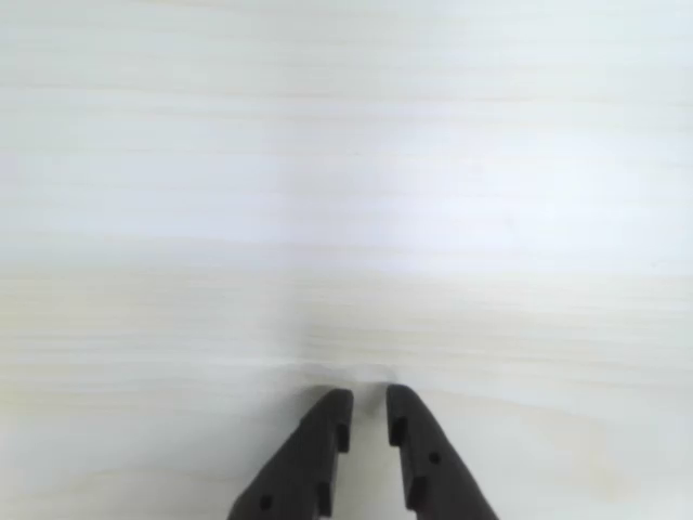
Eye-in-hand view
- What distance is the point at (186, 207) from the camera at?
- 11.8 centimetres
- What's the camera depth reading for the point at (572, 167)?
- 11.6 centimetres
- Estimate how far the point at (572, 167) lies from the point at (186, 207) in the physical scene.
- 12.0 centimetres
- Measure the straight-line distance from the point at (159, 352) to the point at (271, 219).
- 5.5 centimetres
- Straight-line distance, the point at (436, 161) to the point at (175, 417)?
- 11.5 centimetres
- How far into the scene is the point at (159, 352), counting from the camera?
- 11.9 centimetres
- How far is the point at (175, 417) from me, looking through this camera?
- 12.0 centimetres
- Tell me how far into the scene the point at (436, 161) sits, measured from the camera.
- 11.6 centimetres
